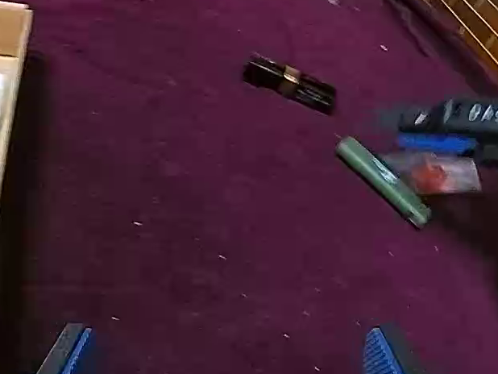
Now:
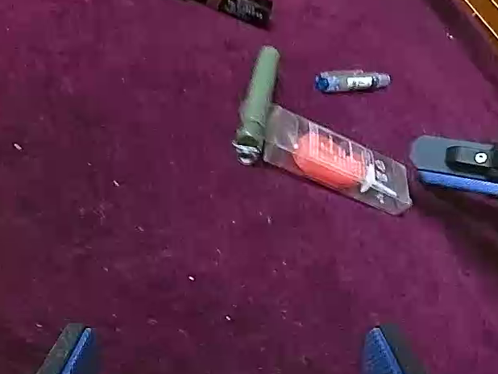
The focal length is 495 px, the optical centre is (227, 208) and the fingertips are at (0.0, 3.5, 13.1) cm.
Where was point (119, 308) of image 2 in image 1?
[230, 361]
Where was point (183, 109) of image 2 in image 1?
[270, 191]
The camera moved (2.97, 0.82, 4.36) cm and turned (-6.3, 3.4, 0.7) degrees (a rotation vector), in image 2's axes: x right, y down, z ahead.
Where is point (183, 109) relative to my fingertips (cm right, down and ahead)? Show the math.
Same point in image 1: (270, 191)
Lens distortion: small
With the camera's turn undone = (270, 191) rotated by (6.3, -3.4, -0.7) degrees = (240, 136)
Shift in x = 240 - 183 = 57 px
Pixels from centre = 240 - 227 = 13 px
Depth = (focal length · move right - pixels from centre · move ahead) / shift = (495 · 2.97 - 13 · 4.36) / 57 = (1470.15 - 56.68) / 57 = 1413.47 / 57 = 24.8 cm
Right of the camera = (x - centre x) · depth / focal length = (183 - 227) · 24.8 / 495 = -2.2 cm
Down from the camera = (y - centre y) · depth / focal length = (109 - 208) · 24.8 / 495 = -5.0 cm
From the fingertips = (right, down, depth) - fingertips = (-2.2, -5.0, 24.8) - (0.0, 3.5, 13.1) = (-2.2, -8.5, 11.7) cm
Between the fingers? no
